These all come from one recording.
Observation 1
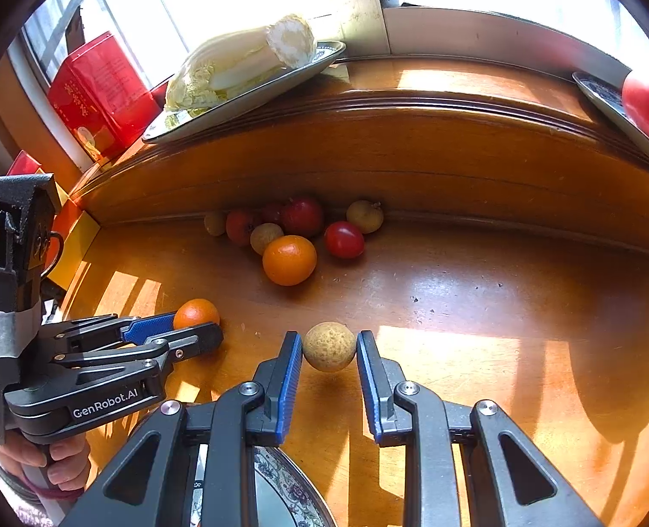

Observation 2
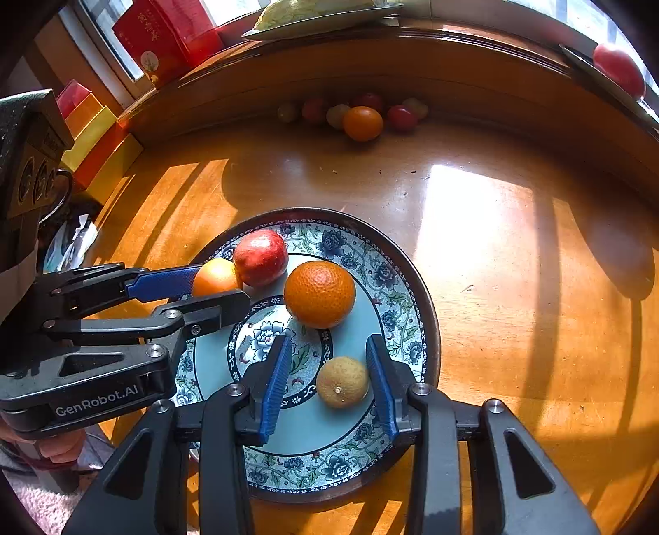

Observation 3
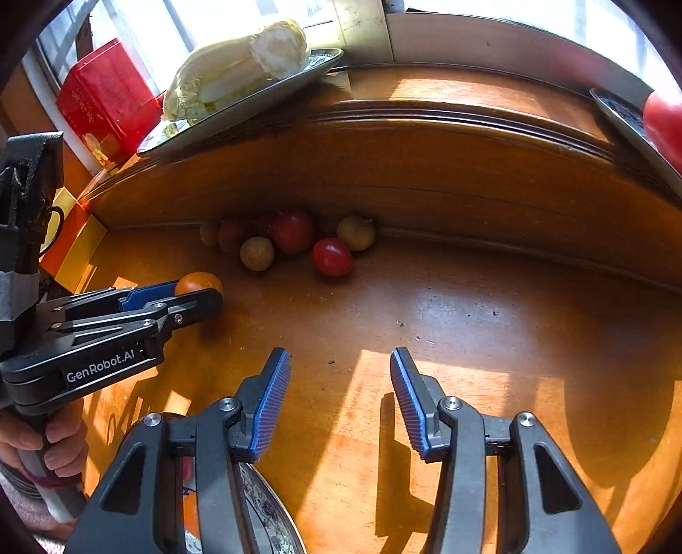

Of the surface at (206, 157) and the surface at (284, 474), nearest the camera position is the surface at (284, 474).
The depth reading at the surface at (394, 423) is 12 cm.
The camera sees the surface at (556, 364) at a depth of 11 cm.
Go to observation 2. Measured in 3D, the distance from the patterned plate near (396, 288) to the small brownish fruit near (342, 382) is 6 cm.
